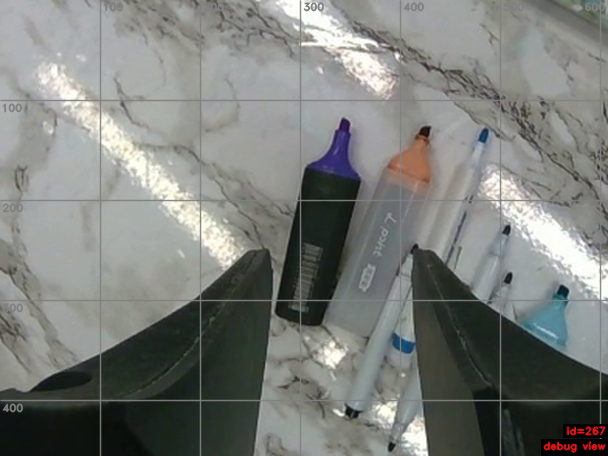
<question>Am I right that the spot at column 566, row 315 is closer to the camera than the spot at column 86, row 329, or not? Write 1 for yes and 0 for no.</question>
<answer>1</answer>
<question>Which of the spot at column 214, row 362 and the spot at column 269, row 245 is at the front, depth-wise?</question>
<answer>spot at column 214, row 362</answer>
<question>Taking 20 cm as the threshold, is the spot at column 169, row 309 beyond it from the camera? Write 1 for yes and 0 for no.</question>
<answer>1</answer>
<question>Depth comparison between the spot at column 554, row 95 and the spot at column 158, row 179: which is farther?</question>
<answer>spot at column 158, row 179</answer>
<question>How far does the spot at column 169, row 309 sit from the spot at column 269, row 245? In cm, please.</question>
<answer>6.1</answer>
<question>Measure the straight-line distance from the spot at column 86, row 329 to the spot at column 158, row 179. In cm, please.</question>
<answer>8.7</answer>
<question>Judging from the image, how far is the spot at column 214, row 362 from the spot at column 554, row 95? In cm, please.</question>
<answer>23.8</answer>
